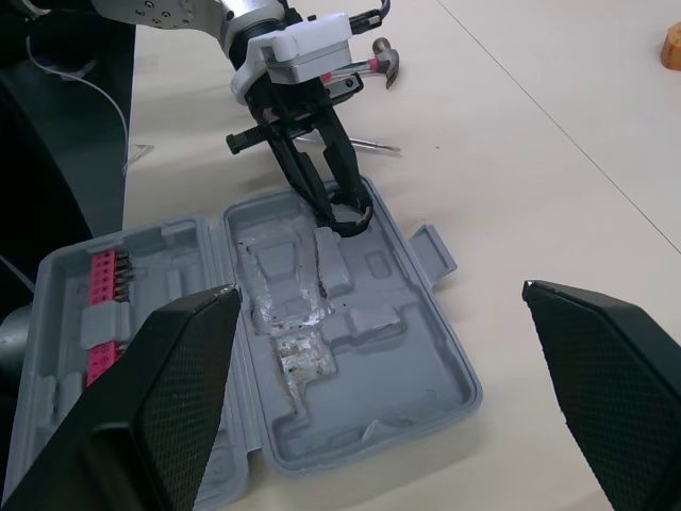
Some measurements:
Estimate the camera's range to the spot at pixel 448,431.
23.4 cm
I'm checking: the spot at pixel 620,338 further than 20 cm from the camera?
Nope
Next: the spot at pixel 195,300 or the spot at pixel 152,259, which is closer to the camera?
The spot at pixel 195,300
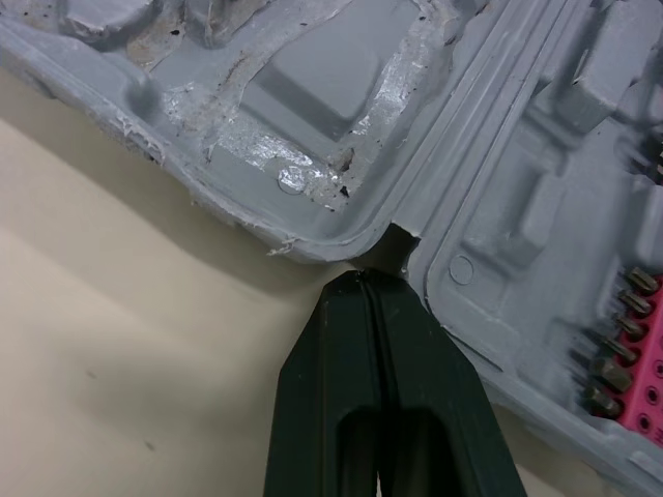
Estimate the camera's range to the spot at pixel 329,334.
6.6 cm
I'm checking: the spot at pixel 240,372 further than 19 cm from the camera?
Nope
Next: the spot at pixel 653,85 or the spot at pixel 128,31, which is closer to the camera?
The spot at pixel 128,31
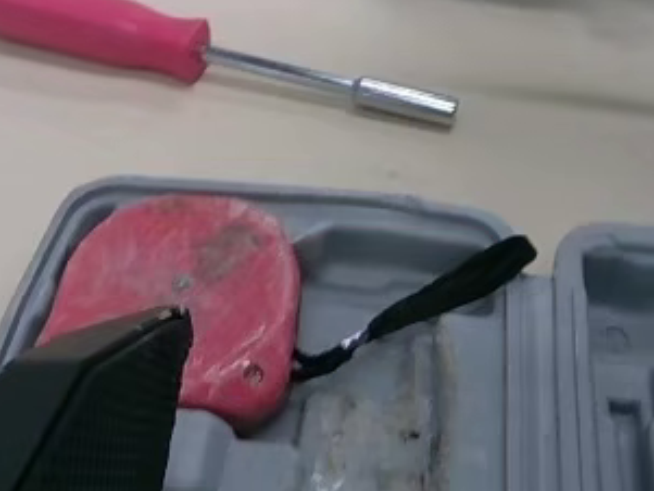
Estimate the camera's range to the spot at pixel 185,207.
22.7 cm
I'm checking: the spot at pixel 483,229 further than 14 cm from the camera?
Yep
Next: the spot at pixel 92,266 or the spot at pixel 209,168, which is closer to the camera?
The spot at pixel 92,266
